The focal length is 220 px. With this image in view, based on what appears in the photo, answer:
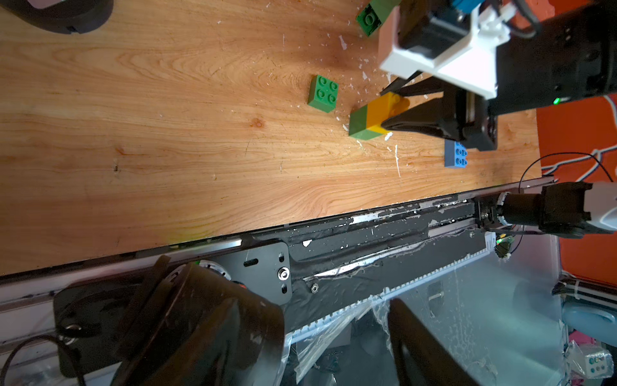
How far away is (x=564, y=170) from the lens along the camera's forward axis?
0.60 metres

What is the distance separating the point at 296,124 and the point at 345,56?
125mm

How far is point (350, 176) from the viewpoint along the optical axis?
1.001 ft

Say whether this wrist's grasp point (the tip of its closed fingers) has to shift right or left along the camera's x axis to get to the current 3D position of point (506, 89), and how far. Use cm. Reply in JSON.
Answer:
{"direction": "right", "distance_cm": 15.3}

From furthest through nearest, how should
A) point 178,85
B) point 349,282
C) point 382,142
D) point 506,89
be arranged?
point 382,142 > point 349,282 > point 178,85 > point 506,89

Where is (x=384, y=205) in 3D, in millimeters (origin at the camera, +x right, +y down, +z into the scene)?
(110, 26, 331)

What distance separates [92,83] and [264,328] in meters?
0.24

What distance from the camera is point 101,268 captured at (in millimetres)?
190

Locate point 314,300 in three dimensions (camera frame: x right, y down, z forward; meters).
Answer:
(0.003, 0.135, 0.275)

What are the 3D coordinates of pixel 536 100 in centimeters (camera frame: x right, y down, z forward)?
(16.9, -6.1, 16.2)

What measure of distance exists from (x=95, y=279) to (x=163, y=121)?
144mm

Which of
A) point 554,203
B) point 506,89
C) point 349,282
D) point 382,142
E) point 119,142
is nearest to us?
point 506,89

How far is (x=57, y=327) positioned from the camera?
0.17 m

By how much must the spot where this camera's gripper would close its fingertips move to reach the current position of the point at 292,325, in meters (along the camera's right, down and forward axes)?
(-0.023, 0.106, 0.165)

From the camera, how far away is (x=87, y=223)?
185 mm

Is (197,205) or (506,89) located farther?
(197,205)

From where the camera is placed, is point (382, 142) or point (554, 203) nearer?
point (382, 142)

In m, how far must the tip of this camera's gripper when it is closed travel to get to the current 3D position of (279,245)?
0.16

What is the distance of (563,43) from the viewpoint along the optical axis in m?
0.14

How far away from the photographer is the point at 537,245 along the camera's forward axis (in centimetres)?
55.2

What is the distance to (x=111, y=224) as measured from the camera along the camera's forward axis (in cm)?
19.2

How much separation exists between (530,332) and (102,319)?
2.676 ft

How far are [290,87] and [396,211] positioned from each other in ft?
0.77

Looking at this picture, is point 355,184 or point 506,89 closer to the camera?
point 506,89

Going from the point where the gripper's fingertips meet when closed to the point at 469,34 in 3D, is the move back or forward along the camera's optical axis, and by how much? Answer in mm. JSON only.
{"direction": "forward", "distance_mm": 29}

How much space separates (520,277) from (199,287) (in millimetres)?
692

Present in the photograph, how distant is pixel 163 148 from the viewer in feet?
0.69
